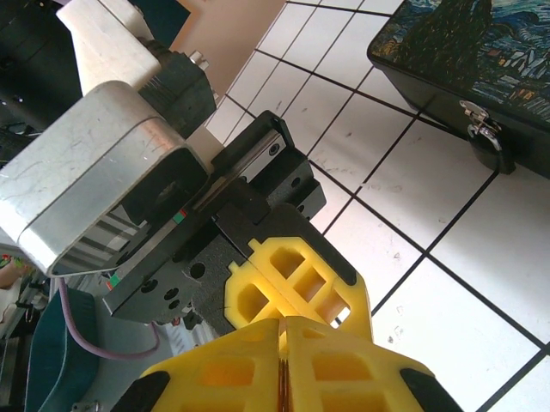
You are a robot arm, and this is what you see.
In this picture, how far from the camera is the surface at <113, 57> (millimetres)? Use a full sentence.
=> The depth of the surface at <113, 57> is 84 millimetres.
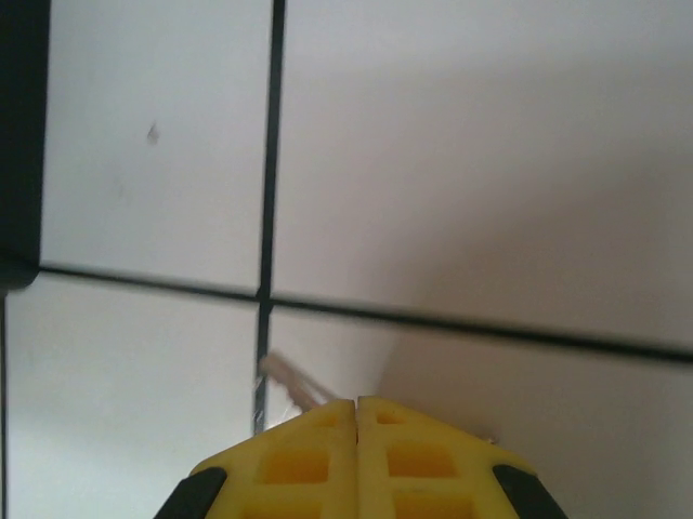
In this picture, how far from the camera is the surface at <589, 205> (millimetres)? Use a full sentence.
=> The depth of the surface at <589, 205> is 84 millimetres.
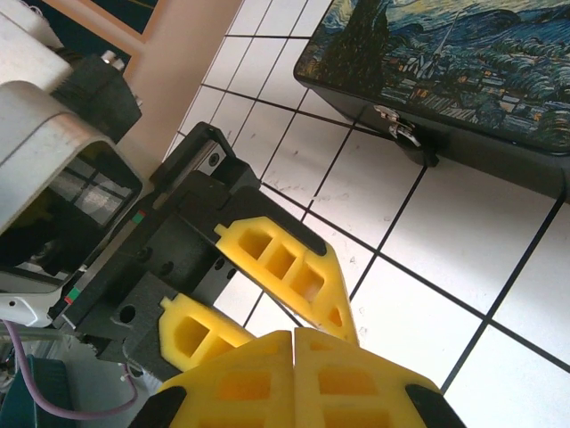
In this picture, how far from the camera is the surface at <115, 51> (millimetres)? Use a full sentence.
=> The depth of the surface at <115, 51> is 627 millimetres.
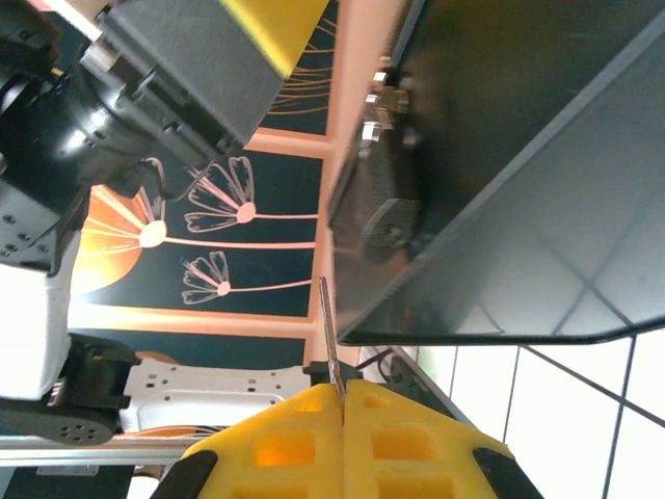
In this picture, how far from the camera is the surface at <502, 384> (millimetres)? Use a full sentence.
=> The depth of the surface at <502, 384> is 359 millimetres.
